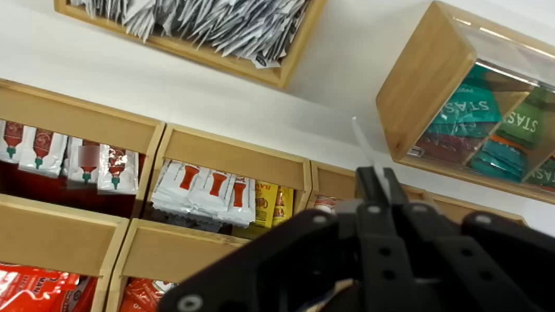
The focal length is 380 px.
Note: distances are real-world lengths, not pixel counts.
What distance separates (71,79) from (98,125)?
0.160 feet

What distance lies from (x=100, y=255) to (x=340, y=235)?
238 mm

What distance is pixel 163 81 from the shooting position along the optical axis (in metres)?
0.383

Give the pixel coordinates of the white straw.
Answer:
[367, 147]

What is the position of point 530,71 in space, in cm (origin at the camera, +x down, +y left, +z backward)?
(-6.6, -19.8, -28.9)

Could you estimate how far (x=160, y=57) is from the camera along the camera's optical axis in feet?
1.196

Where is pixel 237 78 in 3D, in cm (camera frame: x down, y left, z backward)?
(-7.6, 3.8, -37.9)

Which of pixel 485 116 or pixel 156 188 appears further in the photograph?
pixel 156 188

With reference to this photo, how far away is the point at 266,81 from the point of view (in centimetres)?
31.2

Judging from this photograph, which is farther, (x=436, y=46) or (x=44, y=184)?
(x=44, y=184)

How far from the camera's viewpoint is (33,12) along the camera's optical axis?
1.114 ft

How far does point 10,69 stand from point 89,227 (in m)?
0.184

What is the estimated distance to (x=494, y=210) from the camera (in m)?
0.509

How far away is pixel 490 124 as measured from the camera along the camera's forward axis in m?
0.310

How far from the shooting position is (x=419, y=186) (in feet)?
1.584

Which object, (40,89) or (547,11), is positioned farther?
(40,89)

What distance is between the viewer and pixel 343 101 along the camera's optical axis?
395mm

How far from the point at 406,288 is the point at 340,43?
11.85 inches
